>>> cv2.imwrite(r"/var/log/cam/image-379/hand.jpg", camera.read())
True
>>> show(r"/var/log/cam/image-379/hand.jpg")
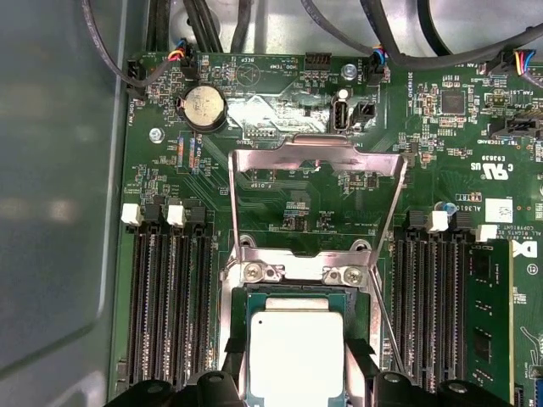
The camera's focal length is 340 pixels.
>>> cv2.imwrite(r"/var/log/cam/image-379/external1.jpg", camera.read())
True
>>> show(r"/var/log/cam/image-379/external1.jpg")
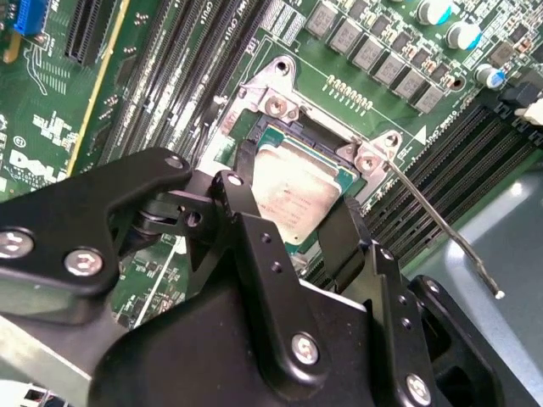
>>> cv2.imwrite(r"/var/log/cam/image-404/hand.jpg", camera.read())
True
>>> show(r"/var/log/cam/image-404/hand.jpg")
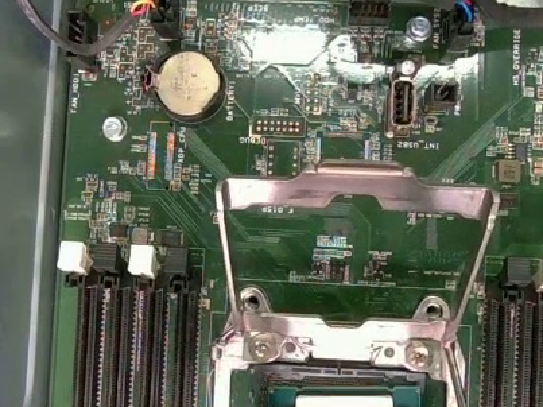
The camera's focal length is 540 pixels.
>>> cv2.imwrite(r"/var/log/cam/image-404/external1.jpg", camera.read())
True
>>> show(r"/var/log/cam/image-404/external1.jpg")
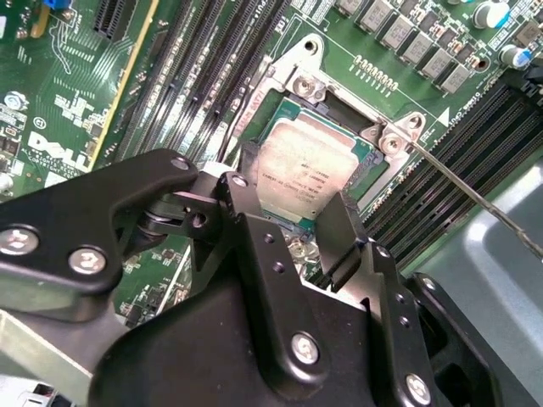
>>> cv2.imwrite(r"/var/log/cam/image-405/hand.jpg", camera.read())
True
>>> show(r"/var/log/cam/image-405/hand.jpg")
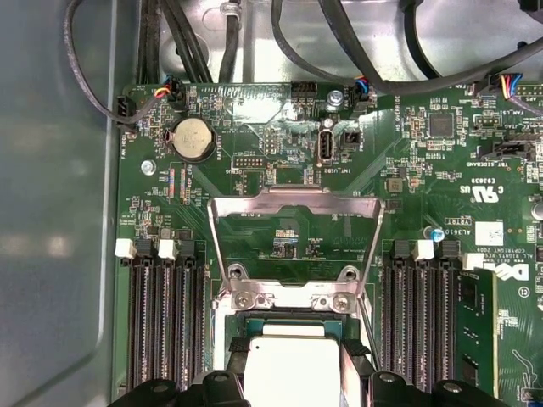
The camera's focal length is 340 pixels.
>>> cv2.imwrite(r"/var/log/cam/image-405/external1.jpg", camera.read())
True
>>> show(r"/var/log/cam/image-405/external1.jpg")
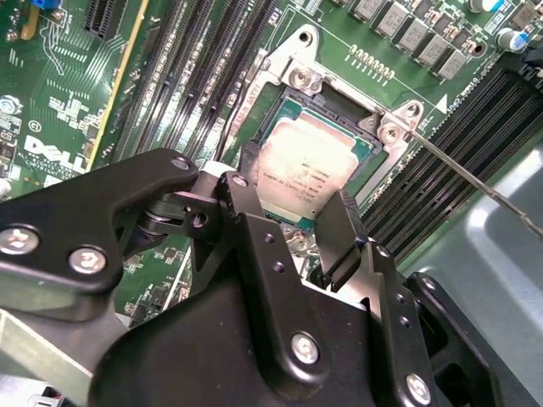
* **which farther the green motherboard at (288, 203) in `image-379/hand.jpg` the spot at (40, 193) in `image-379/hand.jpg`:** The green motherboard at (288, 203) in `image-379/hand.jpg`
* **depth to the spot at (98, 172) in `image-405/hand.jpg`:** 161 millimetres
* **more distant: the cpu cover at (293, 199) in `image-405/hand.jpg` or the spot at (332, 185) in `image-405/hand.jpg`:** The spot at (332, 185) in `image-405/hand.jpg`
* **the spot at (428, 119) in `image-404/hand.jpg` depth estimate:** 164 millimetres
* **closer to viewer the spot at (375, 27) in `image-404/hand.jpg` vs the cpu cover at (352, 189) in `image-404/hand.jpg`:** The cpu cover at (352, 189) in `image-404/hand.jpg`
